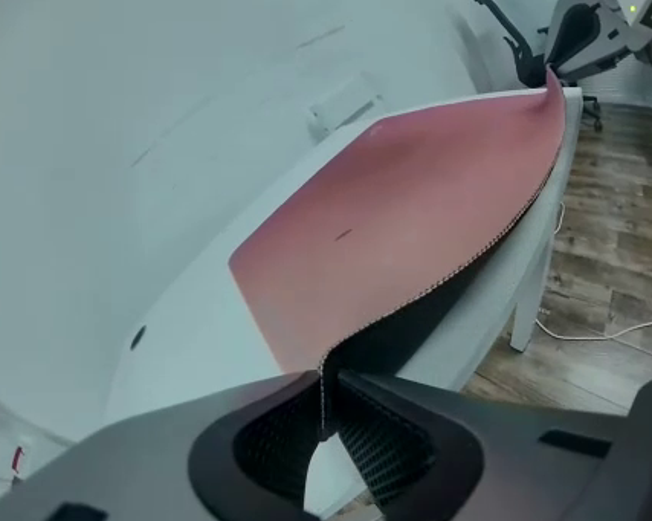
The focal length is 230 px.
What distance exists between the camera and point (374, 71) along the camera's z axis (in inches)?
34.53

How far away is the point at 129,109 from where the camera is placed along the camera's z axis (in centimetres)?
46.1

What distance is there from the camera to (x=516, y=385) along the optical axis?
1.894 ft

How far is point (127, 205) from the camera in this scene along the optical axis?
20.78 inches

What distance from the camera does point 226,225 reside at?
0.705 m

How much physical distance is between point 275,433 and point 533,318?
29.44 inches

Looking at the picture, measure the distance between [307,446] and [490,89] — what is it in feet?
8.963

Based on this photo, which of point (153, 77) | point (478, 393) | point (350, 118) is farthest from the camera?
point (350, 118)

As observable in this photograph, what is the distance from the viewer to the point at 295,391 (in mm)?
84

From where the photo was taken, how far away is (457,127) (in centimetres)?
26.1

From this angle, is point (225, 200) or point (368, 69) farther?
point (368, 69)

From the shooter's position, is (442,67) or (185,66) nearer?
(185,66)

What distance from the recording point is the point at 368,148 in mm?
383

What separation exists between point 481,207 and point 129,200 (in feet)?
2.581

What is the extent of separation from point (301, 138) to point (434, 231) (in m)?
0.754

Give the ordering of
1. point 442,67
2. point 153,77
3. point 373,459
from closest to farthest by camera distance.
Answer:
1. point 373,459
2. point 153,77
3. point 442,67

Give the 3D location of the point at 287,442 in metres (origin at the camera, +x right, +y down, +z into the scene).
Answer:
(-0.015, 0.071, 0.076)

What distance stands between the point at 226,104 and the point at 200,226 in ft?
1.302

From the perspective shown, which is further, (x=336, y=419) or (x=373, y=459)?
(x=336, y=419)

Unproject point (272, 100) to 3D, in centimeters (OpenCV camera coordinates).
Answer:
(-18.1, -54.8, 68.5)

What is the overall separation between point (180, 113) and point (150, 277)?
1.645ft

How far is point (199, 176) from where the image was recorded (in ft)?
2.052

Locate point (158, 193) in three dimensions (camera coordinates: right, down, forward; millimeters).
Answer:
(-488, -197, 570)
